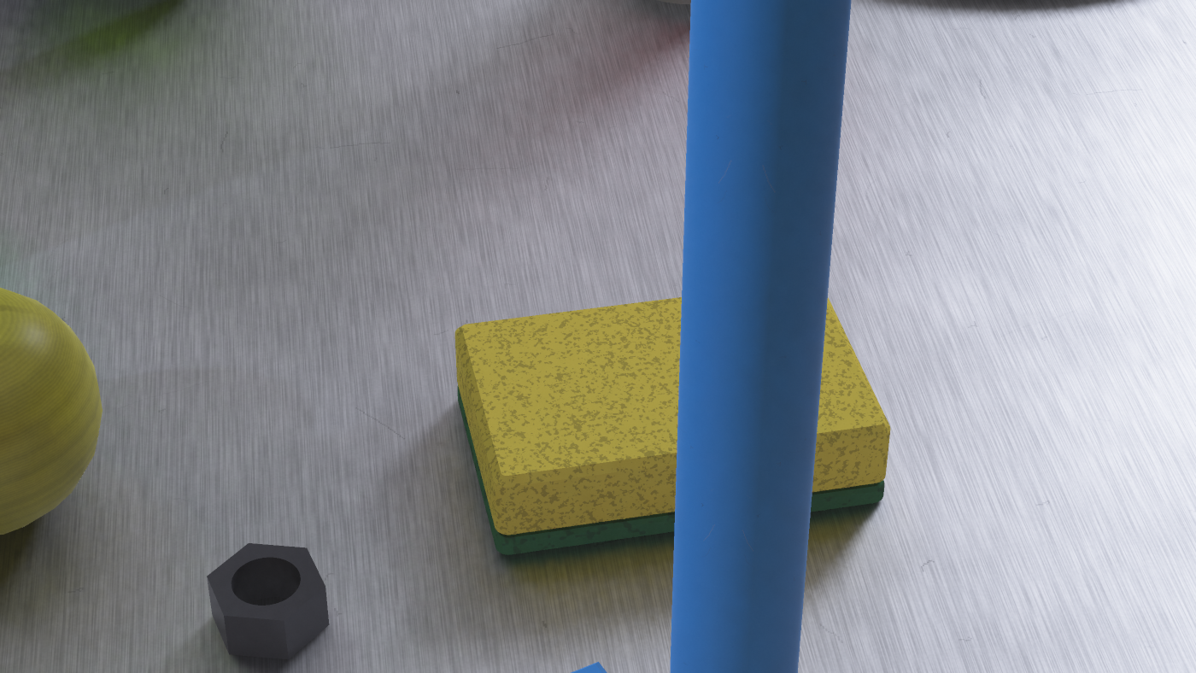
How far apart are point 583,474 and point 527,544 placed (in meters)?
0.03

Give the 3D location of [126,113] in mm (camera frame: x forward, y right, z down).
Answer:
(757, -155, -73)

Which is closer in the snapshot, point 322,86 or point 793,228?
point 793,228

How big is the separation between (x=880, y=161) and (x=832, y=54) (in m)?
0.39

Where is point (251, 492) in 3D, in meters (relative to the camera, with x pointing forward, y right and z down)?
(0.610, -0.092, 0.041)

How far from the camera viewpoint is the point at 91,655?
563 mm

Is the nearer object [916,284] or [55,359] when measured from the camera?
[55,359]

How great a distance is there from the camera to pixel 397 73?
0.78 meters

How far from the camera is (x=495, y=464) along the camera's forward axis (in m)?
0.58

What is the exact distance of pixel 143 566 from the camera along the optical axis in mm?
588

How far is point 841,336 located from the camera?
62.1 cm

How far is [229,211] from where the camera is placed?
713 millimetres

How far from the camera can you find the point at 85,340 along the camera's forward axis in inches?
26.06

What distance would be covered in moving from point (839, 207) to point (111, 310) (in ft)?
0.73

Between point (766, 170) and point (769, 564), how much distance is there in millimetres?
84

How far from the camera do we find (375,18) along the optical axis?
31.75 inches

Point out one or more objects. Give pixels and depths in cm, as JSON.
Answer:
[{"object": "nut", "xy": [266, 581], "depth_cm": 57.6}]

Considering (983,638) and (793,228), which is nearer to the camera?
(793,228)
